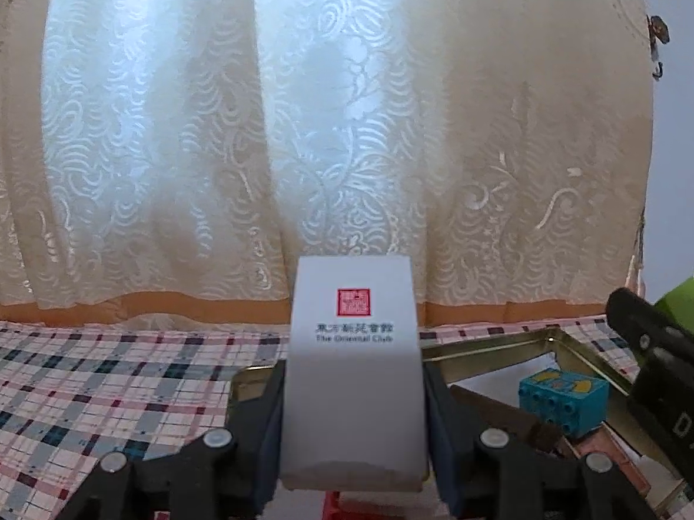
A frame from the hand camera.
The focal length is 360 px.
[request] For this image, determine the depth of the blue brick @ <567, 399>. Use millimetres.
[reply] Somewhere near 206 millimetres.
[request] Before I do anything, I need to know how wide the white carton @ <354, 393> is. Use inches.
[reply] About 1.6 inches, judging by the image.
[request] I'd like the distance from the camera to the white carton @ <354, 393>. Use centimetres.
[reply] I'd estimate 9.8 centimetres.
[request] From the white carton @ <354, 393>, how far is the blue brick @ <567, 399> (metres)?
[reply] My estimate is 0.187 metres.
